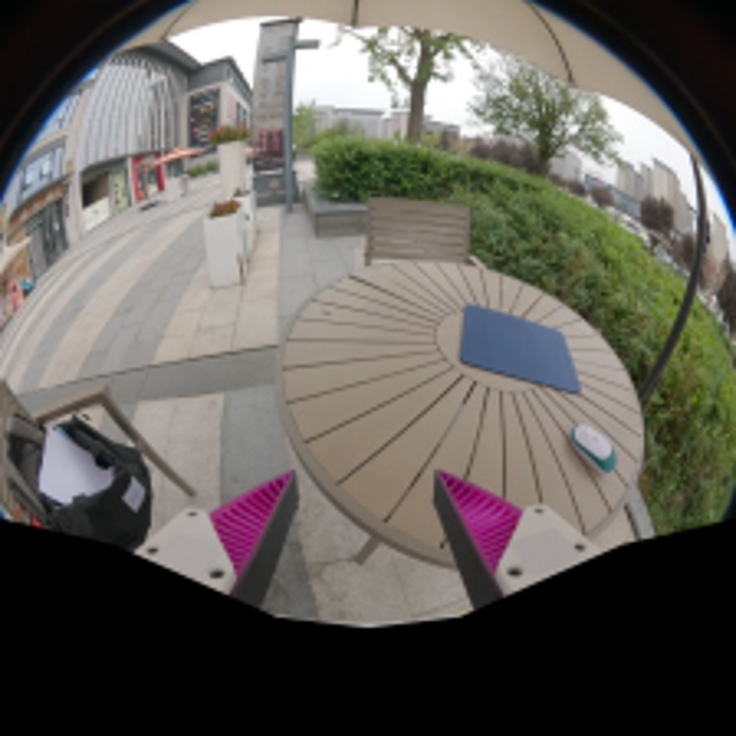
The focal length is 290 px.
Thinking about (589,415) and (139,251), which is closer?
(589,415)

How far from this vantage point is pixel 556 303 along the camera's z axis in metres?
0.70

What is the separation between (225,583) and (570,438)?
0.47m

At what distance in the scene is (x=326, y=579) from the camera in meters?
0.80

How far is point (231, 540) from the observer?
79 mm

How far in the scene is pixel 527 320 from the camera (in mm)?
598

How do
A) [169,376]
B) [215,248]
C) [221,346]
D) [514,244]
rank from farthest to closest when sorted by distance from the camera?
[514,244] → [215,248] → [221,346] → [169,376]

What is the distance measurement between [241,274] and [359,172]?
193.0 centimetres

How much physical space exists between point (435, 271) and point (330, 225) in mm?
2800

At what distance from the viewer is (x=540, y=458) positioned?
0.34 metres

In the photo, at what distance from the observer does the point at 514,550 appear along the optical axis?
6.9 centimetres

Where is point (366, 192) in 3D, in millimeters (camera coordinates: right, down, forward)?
(-25, -2131, 3052)

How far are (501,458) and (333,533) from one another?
2.736ft

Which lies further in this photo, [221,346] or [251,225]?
[251,225]

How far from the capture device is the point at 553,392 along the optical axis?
1.439 ft

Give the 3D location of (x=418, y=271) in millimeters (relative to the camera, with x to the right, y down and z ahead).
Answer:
(139, -263, 753)

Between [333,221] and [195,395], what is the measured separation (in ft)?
8.56

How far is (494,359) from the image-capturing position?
489 millimetres

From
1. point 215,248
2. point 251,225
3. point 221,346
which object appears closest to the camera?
point 221,346

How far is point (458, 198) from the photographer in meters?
2.57

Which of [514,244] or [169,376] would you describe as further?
[514,244]

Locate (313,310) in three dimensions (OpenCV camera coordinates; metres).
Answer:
(-0.112, -0.116, 0.577)

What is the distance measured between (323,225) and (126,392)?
2746 mm
